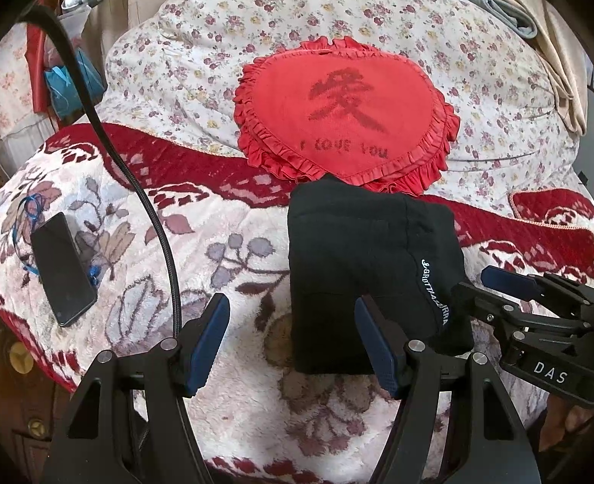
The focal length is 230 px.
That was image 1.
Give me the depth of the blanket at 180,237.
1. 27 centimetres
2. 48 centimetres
1.
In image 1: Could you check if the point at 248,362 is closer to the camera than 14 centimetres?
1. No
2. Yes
1.
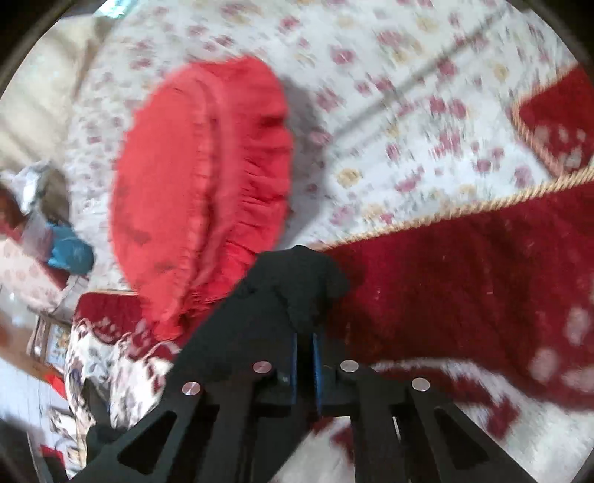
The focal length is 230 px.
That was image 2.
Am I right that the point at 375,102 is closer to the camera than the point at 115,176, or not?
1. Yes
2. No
1.
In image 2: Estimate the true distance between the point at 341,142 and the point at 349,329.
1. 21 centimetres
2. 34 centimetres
1.
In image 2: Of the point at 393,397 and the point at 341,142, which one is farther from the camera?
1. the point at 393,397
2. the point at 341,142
2.
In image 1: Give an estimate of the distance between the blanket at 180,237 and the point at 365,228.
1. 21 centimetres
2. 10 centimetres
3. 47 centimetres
1.
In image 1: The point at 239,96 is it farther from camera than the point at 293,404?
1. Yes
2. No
1.
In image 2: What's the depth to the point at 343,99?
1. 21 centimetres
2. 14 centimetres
1.
